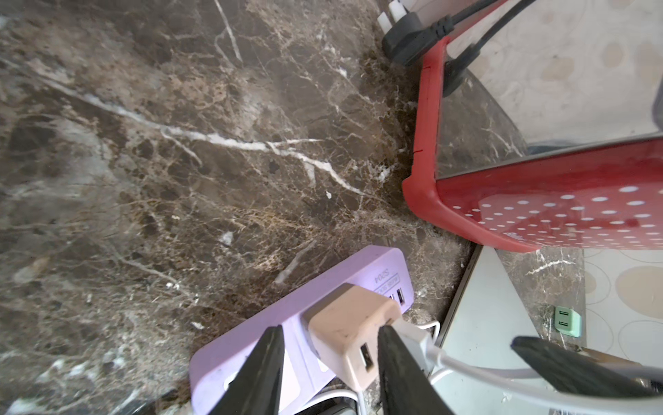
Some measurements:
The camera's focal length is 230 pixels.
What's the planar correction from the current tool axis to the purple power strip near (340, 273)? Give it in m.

right: 0.009 m, then down: 0.030 m

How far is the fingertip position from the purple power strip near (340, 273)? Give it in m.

around 0.076 m

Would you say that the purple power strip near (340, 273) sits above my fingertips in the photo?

yes

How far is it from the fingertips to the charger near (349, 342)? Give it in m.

around 0.016 m

